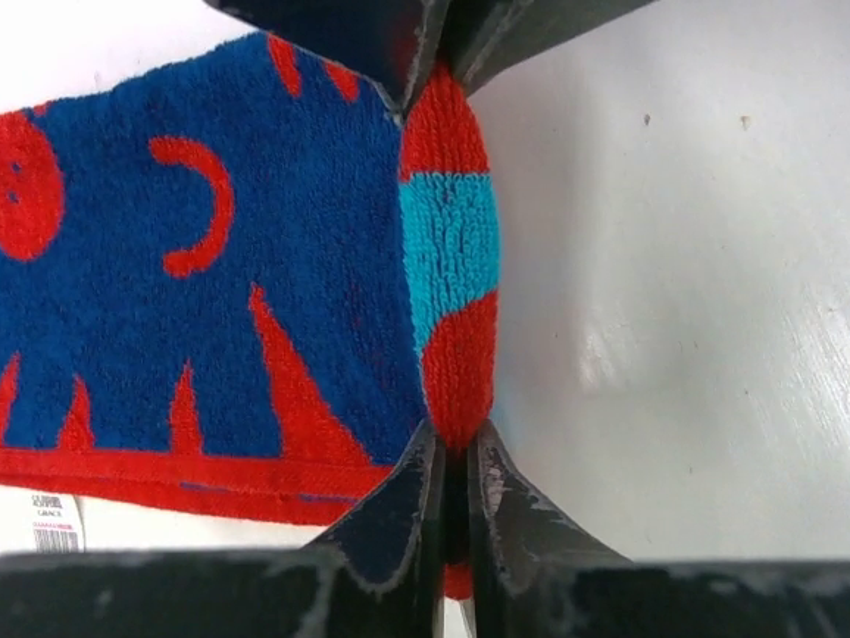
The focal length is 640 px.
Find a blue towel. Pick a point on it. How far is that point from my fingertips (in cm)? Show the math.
Where the fingertips would meet: at (459, 434), depth ≈ 14.9 cm
Blue towel: at (453, 250), depth ≈ 12.1 cm
Forward = object depth - fingertip depth = 12.1 - 14.9 = -2.8 cm
Right of the fingertips ≈ -0.1 cm
Down from the fingertips ≈ -3.8 cm
Total distance = √(forward² + right² + down²) = √((-2.8)² + (-0.1)² + (-3.8)²) = 4.7 cm
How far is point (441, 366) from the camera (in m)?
0.125
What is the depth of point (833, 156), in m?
0.132
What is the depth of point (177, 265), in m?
0.189
